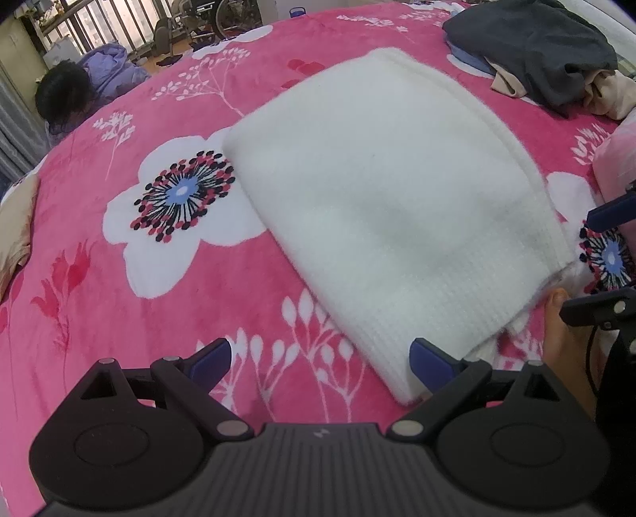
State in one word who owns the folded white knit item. Unknown
Quick check: how far is the surface at x=430, y=28 from the pink floral blanket at x=131, y=318 (inches)? 30 inches
Along the viewing direction, how far away is the surface at x=293, y=356 (inches)? 8 inches
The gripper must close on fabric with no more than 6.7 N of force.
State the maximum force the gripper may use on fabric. The maximum gripping force is 6.7 N.
Work out which of the pink floral blanket at x=131, y=318 and the white knitted sweater at x=390, y=199 is closer to the camera. the white knitted sweater
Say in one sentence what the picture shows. A black gripper is held over a pink floral bedspread with a folded white knit item on it and other clothes lying around the edges.
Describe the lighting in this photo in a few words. Bright, even indoor light
